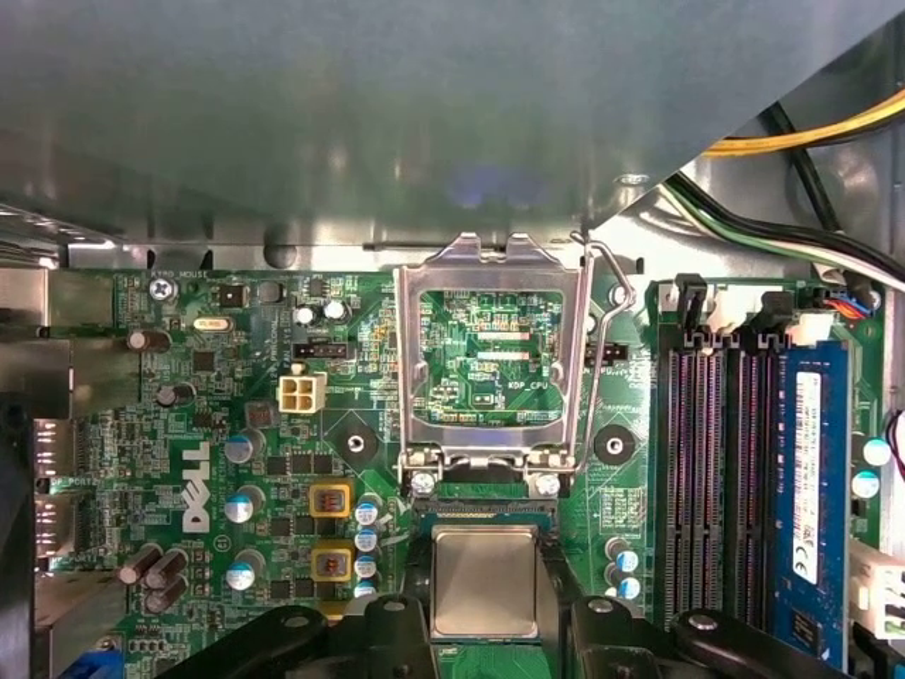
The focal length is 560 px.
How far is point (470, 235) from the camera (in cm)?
13.4
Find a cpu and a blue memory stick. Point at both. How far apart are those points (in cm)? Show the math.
Cpu: pixel (485, 583), depth ≈ 15.4 cm
Blue memory stick: pixel (805, 481), depth ≈ 14.4 cm
Gap in the image plane ≈ 8.8 cm
Depth gap = 15.4 - 14.4 = 1.0 cm
Straight-line distance = sqrt(gap in the image plane^2 + depth gap^2) = sqrt(8.8^2 + 1.0^2) = 8.9 cm
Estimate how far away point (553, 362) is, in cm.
15.9
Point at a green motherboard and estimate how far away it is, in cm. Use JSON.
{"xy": [212, 426], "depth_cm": 16.1}
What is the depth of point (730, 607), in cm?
16.0
